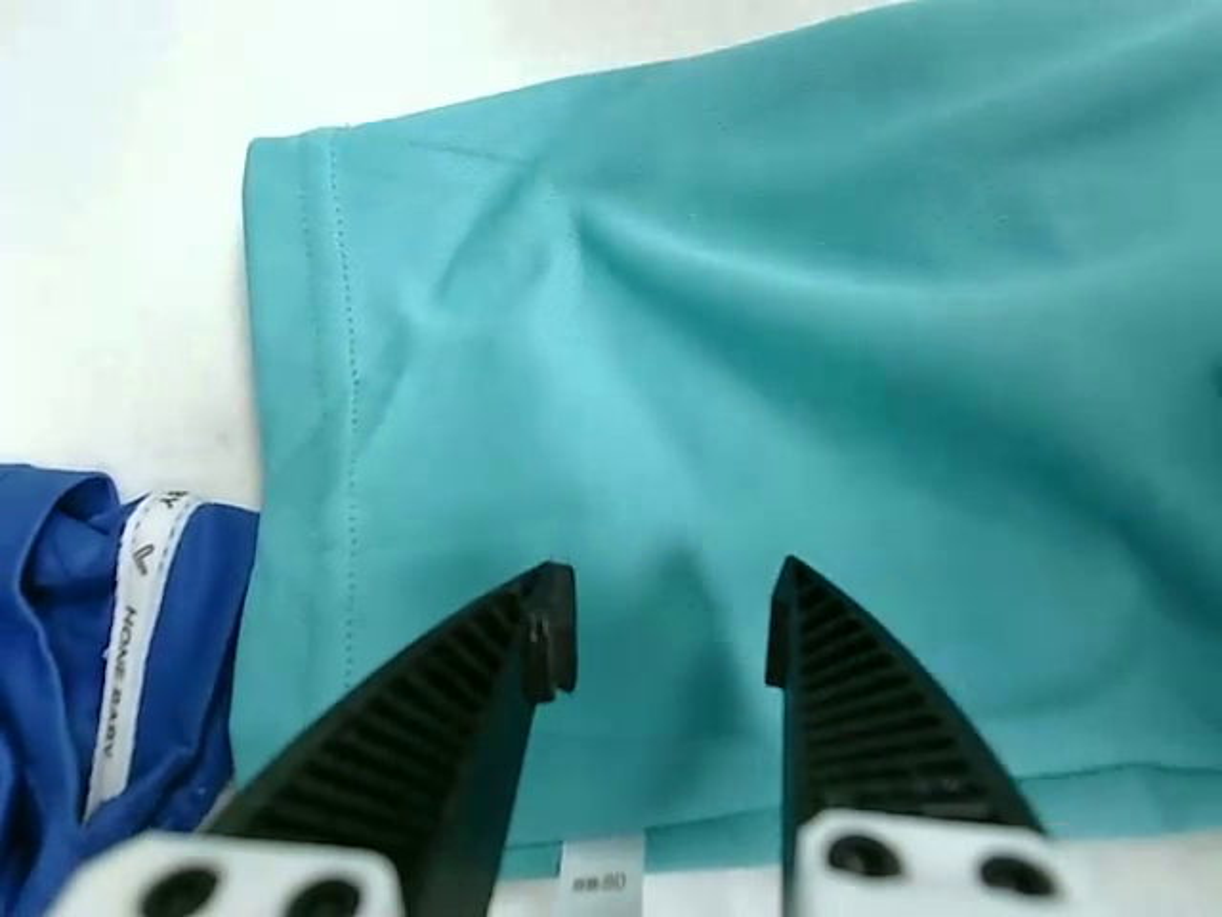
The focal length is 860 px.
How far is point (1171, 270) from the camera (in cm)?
15.0
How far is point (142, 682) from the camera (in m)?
0.162
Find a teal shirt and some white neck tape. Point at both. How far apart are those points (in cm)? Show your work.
Teal shirt: at (766, 344), depth ≈ 16.5 cm
White neck tape: at (134, 612), depth ≈ 16.5 cm
Gap in the image plane ≈ 13.1 cm
Depth gap = 16.5 - 16.5 = 0.0 cm
Total distance = √(gap in the image plane² + depth gap²) = √(13.1² + 0.0²) = 13.1 cm
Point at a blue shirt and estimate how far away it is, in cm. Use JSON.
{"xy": [46, 765], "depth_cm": 15.1}
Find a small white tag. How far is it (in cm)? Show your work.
Position in the image: (602, 881)
Opposite edges: (560, 874), (642, 874)
Apparent size = 642 - 560 = 82 px
Actual size ≈ 1.4 cm
Distance from the camera = focal length · actual size / apparent size = 860 · 1.4 / 82 = 14.7 cm
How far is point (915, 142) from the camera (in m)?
0.171
